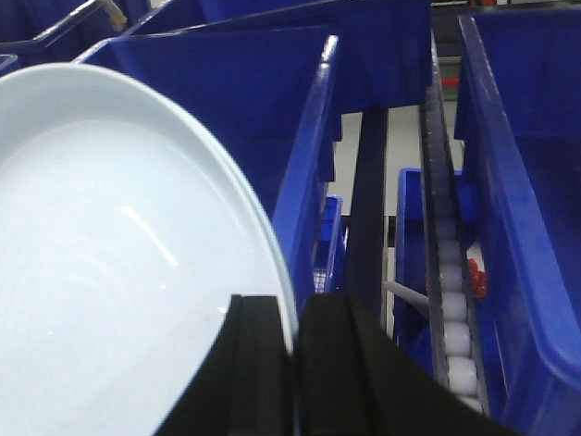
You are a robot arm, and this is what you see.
<question>For the spot at pixel x=410, y=15 and the plates seen at x=117, y=263, which is farther from the camera?</question>
<answer>The spot at pixel x=410, y=15 is farther.</answer>
<question>Between the spot at pixel x=309, y=368 and the spot at pixel x=367, y=286, which is further from where the shot was taken?</question>
<answer>The more distant is the spot at pixel x=367, y=286.</answer>
<question>how far away is the spot at pixel x=43, y=203 from the camera in this shot</question>
<answer>The depth is 16.1 cm.</answer>
